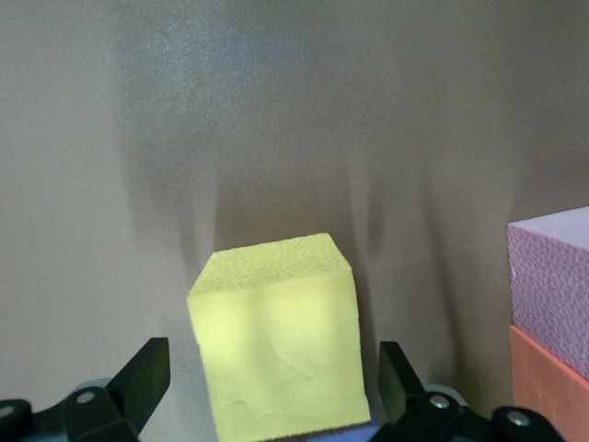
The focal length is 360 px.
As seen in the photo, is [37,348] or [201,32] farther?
[37,348]

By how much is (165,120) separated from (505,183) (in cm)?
17.1

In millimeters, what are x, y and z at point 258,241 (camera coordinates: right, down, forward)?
(-20, 8, 180)

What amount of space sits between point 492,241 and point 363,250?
69 mm

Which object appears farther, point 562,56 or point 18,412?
point 562,56

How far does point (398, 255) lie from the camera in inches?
7.32

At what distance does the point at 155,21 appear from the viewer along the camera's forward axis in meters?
0.156

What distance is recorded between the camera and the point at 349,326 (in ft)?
0.408

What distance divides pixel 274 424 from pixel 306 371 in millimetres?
24

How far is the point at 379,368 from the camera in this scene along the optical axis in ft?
0.487

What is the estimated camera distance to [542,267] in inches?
6.50

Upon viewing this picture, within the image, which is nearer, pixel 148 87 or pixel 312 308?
pixel 312 308

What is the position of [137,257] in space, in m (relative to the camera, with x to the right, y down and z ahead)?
(-0.080, 0.016, 0.178)

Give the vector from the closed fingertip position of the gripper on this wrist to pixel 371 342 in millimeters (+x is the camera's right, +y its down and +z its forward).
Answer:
(51, 2, 31)

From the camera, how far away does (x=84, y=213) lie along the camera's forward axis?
6.76 inches

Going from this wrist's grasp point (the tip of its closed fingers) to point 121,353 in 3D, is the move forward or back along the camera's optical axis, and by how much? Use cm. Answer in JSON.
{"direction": "forward", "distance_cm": 2.4}

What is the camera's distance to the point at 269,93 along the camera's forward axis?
6.51 inches

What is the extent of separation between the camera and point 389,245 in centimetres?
18.5

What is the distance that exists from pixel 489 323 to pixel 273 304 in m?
0.141

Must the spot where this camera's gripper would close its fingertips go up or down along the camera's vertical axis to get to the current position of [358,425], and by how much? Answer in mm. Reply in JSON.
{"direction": "down", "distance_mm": 55}

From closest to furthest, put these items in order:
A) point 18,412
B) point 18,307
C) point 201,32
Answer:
point 18,412 < point 201,32 < point 18,307

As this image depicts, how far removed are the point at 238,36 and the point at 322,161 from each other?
6.8cm

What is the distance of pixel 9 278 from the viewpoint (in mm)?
176

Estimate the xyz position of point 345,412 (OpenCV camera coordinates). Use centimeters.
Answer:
(1.8, 7.0, 13.2)

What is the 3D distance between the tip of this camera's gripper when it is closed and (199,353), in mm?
50

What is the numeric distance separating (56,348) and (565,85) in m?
0.290

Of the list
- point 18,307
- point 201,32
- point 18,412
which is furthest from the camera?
point 18,307
